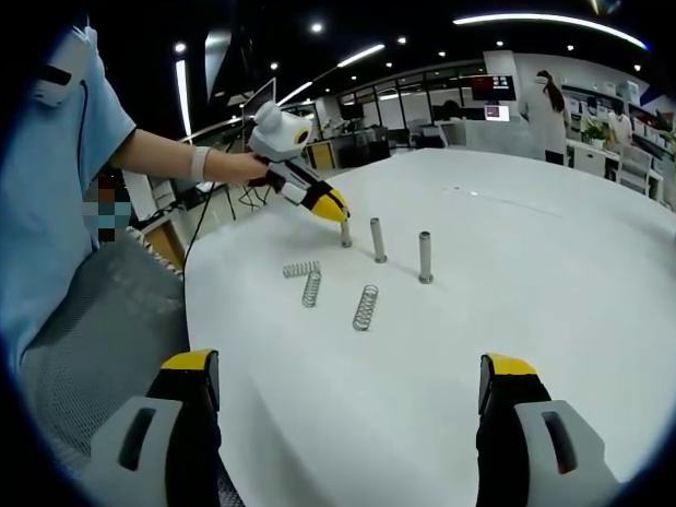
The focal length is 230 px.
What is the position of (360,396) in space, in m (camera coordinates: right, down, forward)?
(0.017, 0.109, 0.152)

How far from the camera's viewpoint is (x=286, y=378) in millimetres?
179

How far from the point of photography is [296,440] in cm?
12.7

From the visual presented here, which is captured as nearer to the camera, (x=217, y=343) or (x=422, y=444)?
(x=422, y=444)

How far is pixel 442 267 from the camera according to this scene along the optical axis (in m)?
0.258

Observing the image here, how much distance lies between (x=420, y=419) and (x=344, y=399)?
6.0cm

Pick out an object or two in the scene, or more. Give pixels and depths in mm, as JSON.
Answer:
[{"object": "springs", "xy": [365, 306], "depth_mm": 236}]

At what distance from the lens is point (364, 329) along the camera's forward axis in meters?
0.210

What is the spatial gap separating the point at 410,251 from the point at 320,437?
24.8cm

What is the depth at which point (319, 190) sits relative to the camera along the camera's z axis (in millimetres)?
318

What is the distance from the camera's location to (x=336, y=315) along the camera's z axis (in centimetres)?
23.5

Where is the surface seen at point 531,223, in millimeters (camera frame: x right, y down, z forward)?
(321, -51, 285)

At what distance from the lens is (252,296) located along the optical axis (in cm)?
29.7

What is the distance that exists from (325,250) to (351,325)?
6.39 inches

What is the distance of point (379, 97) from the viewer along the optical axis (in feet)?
16.224

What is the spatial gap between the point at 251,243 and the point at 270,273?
155 millimetres

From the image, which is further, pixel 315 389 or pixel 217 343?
pixel 217 343

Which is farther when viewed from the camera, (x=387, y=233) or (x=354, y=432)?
(x=387, y=233)
